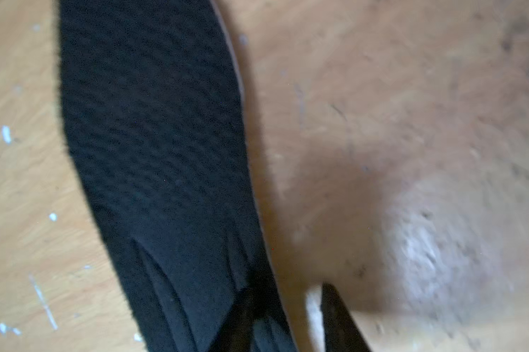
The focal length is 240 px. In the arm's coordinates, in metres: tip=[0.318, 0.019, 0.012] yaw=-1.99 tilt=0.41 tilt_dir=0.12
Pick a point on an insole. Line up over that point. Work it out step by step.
Insole: pixel (151, 96)
Spot straight below the gripper: (281, 299)
Gap right in the image ≈ -0.052 m
Gap up in the image ≈ 0.075 m
Image right, in the arm's axes = (cos(yaw), sin(yaw)) = (cos(-1.99), sin(-1.99)) = (-0.407, -0.913)
Image up, in the arm's axes = (-sin(yaw), cos(yaw)) = (0.913, -0.407)
Move = gap right × image right + gap up × image up = -0.052 × (-0.407, -0.913) + 0.075 × (0.913, -0.407) = (0.090, 0.017) m
Goal = tip + move = (0.318, 0.019) + (0.090, 0.017) = (0.408, 0.036) m
Length of the move = √(0.090² + 0.017²) = 0.092 m
Lined up before the move (within 0.02 m)? 0.092 ≥ 0.02, so no
